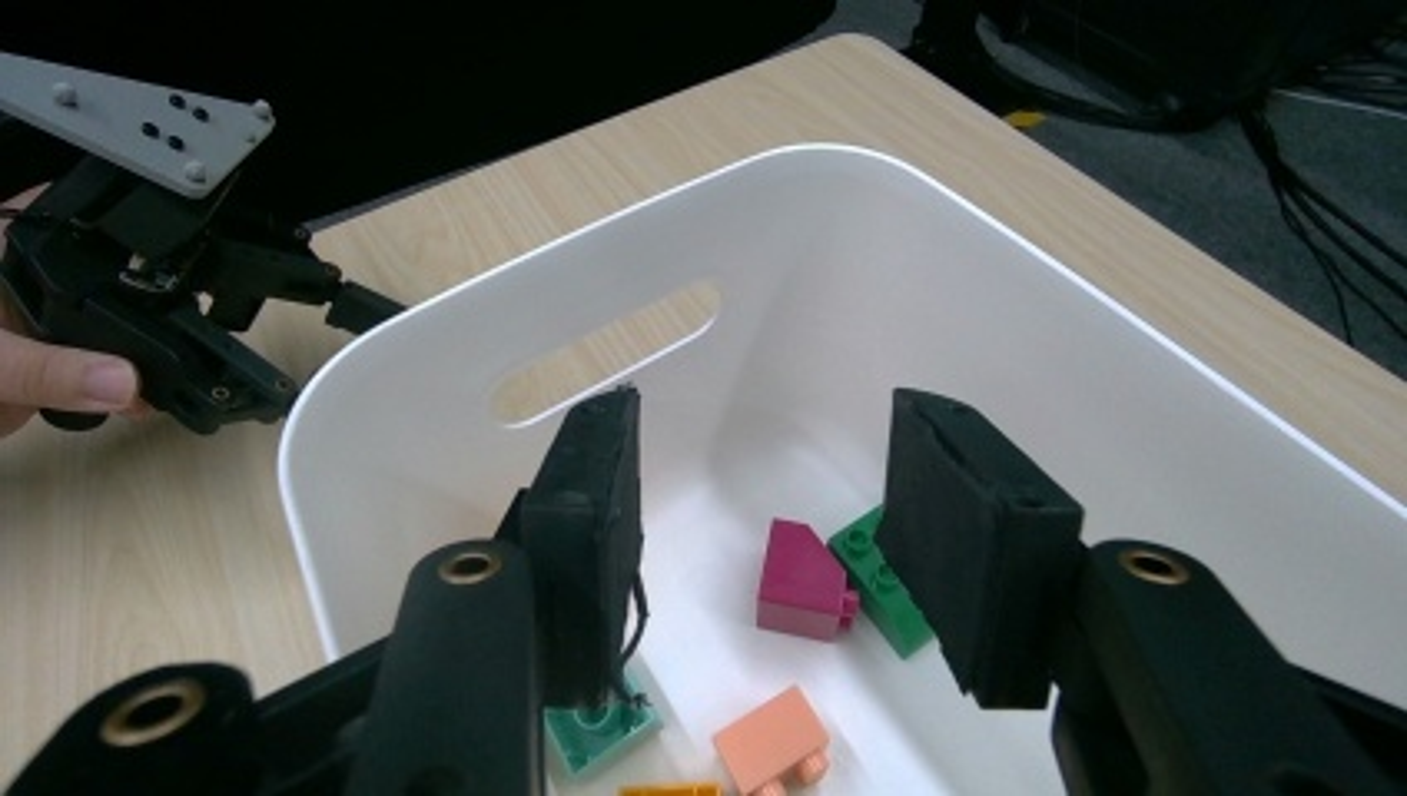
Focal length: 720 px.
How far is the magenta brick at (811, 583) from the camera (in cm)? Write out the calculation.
True size: about 3.4 cm
Edge pixels: (801, 634), (820, 543)
Size in the image = sqrt((820 - 801)^2 + (634 - 543)^2) = 93 px
Depth = focal length * true size / size in the image = 720 * 3.4 / 93 = 26.3 cm
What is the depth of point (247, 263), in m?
0.294
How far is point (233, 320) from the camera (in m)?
0.317
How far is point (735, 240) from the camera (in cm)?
22.4
